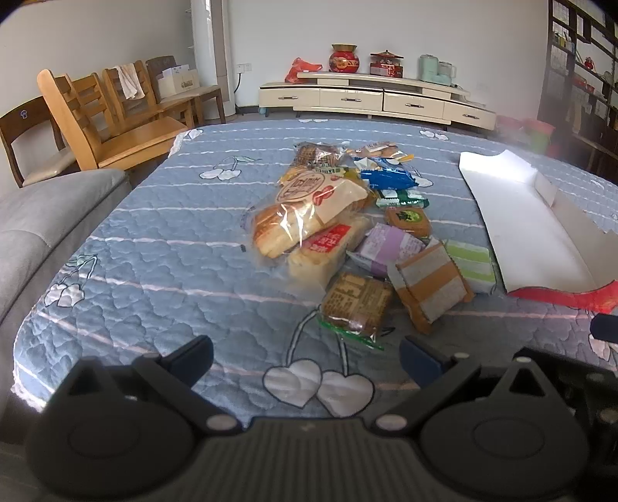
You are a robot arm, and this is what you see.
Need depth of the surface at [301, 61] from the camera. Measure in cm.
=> 212.7 cm
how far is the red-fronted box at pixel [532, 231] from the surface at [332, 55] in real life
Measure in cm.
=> 259.2 cm
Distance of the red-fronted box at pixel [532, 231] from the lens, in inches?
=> 11.2 in
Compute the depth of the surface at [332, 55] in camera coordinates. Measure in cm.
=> 204.2 cm
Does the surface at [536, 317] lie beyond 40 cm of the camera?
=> No
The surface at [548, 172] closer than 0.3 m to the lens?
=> No
